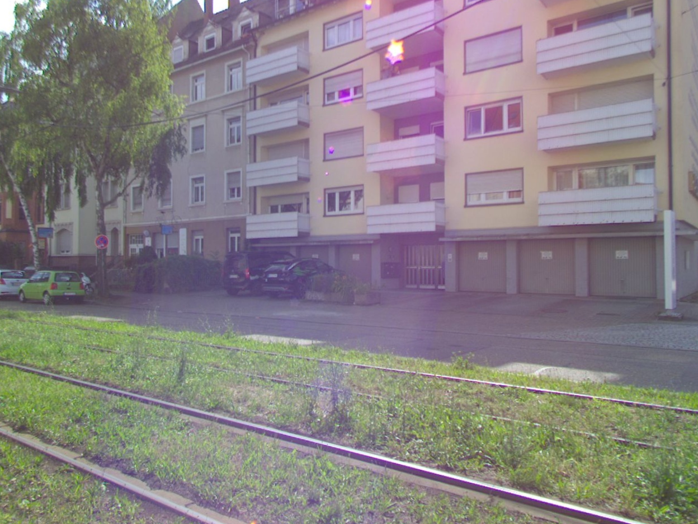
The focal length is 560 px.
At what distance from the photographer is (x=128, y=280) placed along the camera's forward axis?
31271 millimetres

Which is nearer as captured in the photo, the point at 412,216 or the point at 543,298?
the point at 543,298

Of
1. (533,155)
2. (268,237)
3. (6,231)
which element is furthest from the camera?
(6,231)

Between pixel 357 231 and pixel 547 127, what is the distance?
32.4ft

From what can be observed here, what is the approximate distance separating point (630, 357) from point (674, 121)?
1349 cm

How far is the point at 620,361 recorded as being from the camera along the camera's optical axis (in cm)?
946

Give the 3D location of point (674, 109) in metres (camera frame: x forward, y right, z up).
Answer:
(20.15, 11.11, 5.11)

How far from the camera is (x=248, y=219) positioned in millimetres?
30361

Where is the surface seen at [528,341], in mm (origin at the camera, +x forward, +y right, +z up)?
(12021, 3703, -1595)

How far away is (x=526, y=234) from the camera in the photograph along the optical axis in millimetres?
22802

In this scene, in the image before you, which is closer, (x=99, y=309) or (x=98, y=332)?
(x=98, y=332)

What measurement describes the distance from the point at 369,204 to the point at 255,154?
8346mm

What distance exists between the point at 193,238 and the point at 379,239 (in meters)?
13.9

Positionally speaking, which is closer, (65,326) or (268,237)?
(65,326)

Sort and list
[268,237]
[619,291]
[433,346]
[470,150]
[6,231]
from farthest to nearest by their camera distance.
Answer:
[6,231], [268,237], [470,150], [619,291], [433,346]

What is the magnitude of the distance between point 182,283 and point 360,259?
8982 mm

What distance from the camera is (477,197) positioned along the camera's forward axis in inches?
961

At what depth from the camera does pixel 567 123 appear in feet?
68.9

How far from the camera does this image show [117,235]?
4036 centimetres

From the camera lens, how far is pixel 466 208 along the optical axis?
24.4 metres

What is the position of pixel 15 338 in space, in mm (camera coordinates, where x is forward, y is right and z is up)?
(10333, -6465, -1448)

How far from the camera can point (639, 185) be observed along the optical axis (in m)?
19.8

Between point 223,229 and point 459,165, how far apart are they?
49.4ft
